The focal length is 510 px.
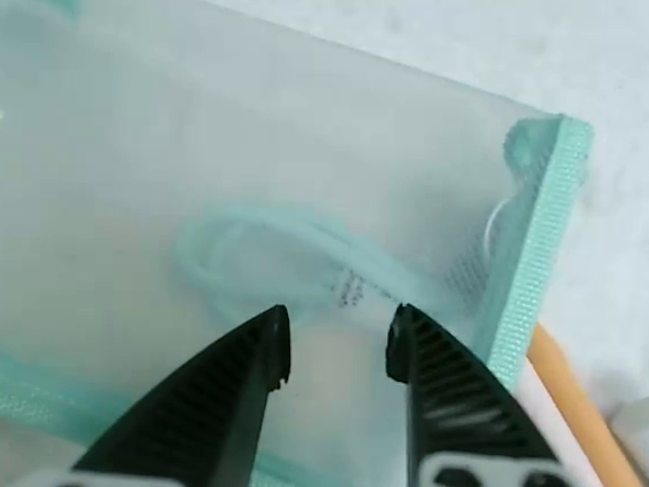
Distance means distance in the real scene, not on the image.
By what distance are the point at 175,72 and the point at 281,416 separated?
0.127 meters

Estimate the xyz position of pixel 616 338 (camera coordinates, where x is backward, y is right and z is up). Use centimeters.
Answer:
(-17.7, 10.1, -3.3)

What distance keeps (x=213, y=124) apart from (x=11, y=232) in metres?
0.074

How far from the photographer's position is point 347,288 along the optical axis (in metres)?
0.174

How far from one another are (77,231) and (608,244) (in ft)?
0.604

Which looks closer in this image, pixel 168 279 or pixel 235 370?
pixel 235 370

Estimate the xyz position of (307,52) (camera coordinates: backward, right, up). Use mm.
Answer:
(-198, -6, 73)

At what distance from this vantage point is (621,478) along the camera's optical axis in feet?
0.516

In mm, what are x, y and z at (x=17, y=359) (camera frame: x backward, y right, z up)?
(-156, -93, -35)

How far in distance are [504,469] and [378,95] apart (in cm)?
14.8

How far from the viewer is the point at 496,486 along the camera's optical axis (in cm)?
7.6

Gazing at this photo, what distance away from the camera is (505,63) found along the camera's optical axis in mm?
205

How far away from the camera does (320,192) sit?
18.4cm

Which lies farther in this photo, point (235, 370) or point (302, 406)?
point (302, 406)

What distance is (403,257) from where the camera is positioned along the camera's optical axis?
0.179 metres

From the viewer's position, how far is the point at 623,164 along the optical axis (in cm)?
19.7

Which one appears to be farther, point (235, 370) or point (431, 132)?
point (431, 132)

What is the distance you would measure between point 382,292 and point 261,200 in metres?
0.053

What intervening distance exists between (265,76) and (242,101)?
14mm

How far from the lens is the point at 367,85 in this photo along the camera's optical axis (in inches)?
7.76

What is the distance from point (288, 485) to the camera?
135 millimetres
